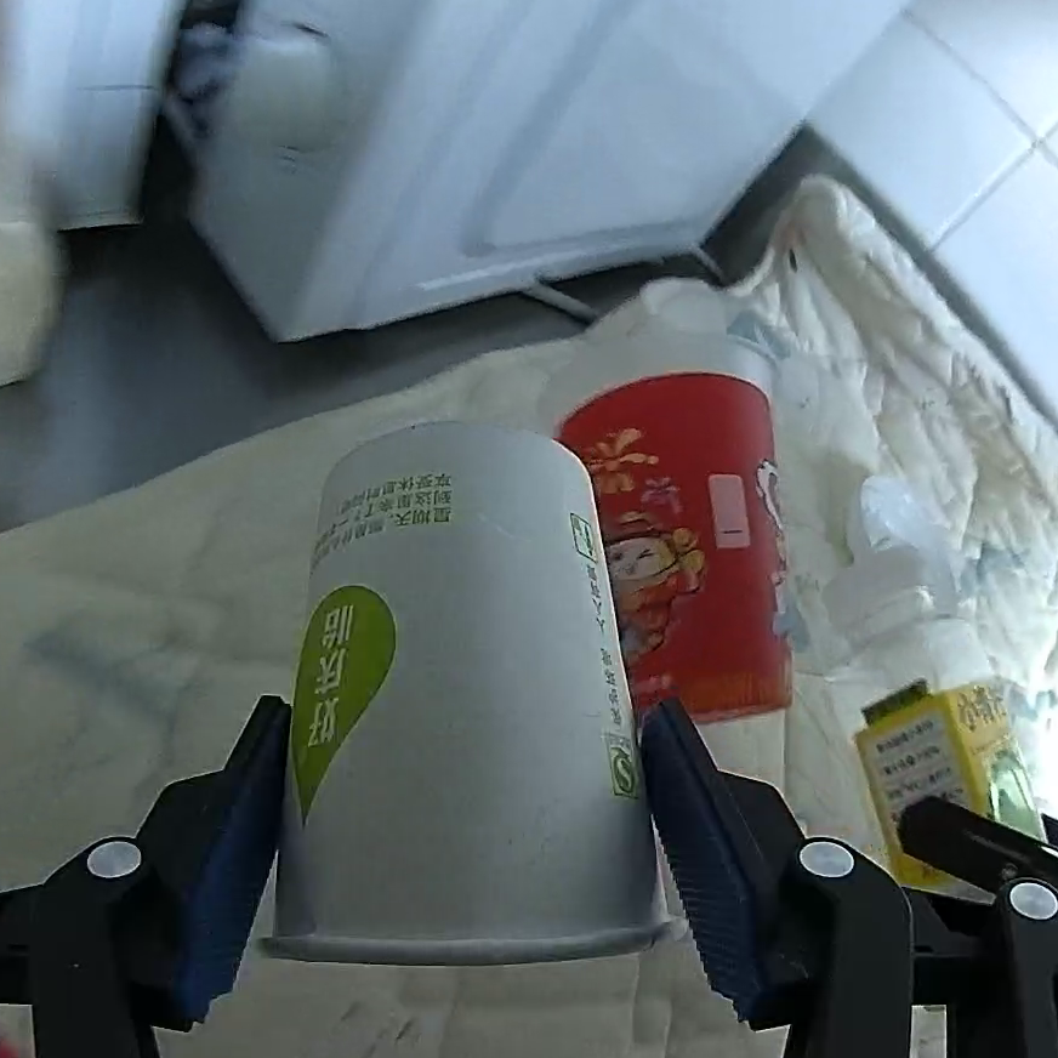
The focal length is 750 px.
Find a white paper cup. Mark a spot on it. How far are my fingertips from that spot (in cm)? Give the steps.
Where the fingertips would meet: pixel (470, 716), depth ≈ 13.1 cm
White paper cup: pixel (467, 802), depth ≈ 8.8 cm
Ahead = object depth − fingertip depth = 8.8 − 13.1 = -4.3 cm
Right of the fingertips ≈ 0.0 cm
Down from the fingertips ≈ 0.0 cm
Total distance = √(ahead² + right² + down²) = √((-4.3)² + 0.0² + 0.0²) = 4.3 cm
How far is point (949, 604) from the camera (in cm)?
38.4
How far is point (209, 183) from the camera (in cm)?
24.4
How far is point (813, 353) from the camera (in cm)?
41.3
